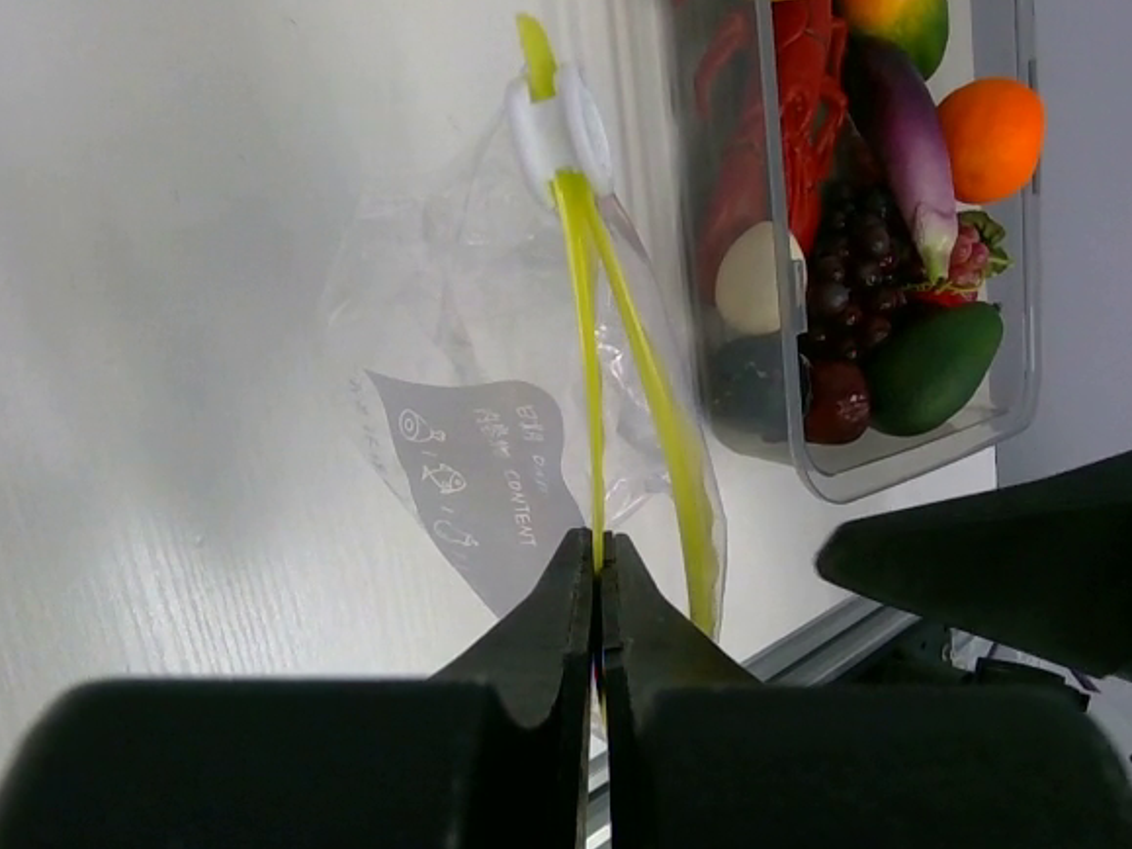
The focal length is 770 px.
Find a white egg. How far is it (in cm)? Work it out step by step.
Location: (747, 290)
Edges: (742, 235), (750, 335)
Span in pixels = sqrt((750 - 742)^2 + (335 - 235)^2) = 100 px
Real span: about 5.1 cm
Depth = focal length * real span / span in pixels = 770 * 5.1 / 100 = 39.3 cm
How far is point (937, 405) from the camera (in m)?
0.44
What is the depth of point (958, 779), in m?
0.03
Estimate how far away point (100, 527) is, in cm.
25.2
